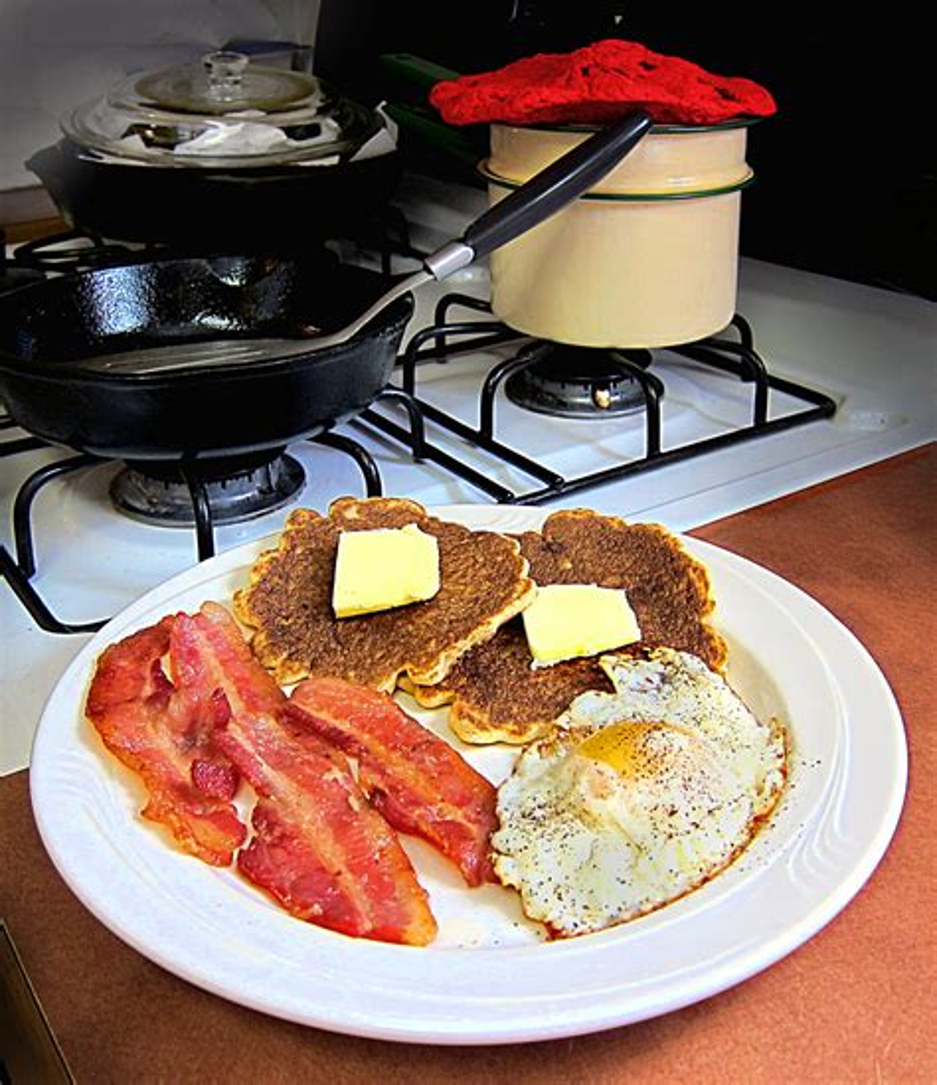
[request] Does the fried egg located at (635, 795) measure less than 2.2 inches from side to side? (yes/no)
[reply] no
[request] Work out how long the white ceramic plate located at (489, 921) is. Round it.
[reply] 10 inches
